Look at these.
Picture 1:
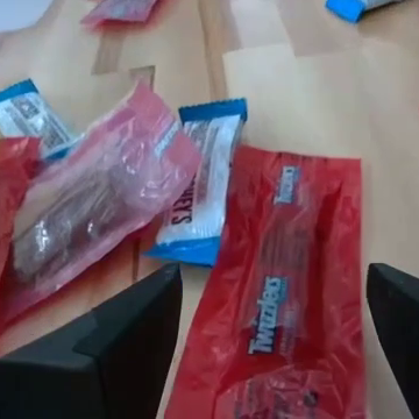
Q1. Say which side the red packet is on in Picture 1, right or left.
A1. right

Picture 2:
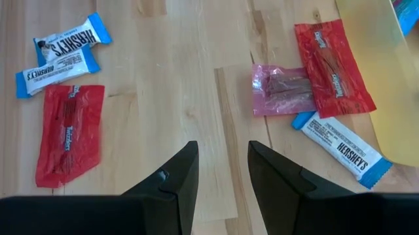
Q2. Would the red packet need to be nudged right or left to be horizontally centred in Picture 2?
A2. right

